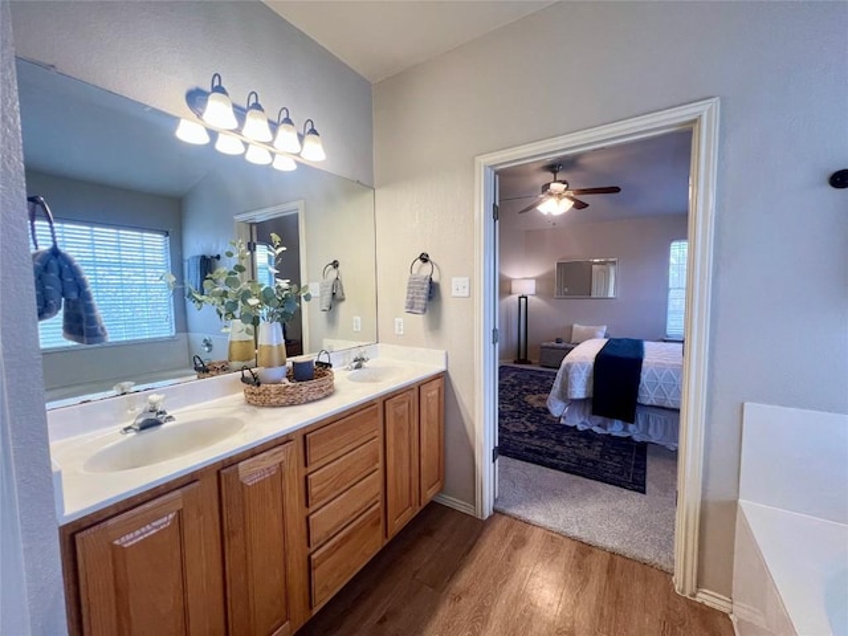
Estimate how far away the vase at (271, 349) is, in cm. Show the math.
Edges: (271, 322), (271, 383)
Physical span ≈ 26.7 cm
Apparent span = 383 - 322 = 61 px
Focal length ≈ 360 px
Depth = focal length · physical span / apparent span = 360 · 26.7 / 61 = 157.6 cm
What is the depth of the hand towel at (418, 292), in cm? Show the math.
Edges: (421, 274), (414, 314)
Physical span ≈ 23.3 cm
Apparent span = √((421 - 414)² + (314 - 274)²) = 41 px
Depth = focal length · physical span / apparent span = 360 · 23.3 / 41 = 204.6 cm
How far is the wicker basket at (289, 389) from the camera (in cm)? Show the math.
Edges: (244, 399), (334, 382)
Physical span ≈ 36.5 cm
Apparent span = √((334 - 244)² + (399 - 382)²) = 92 px
Depth = focal length · physical span / apparent span = 360 · 36.5 / 92 = 142.8 cm
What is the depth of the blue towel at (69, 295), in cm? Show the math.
Edges: (51, 245), (89, 345)
Physical span ≈ 33.8 cm
Apparent span = √((89 - 51)² + (345 - 245)²) = 107 px
Depth = focal length · physical span / apparent span = 360 · 33.8 / 107 = 113.7 cm
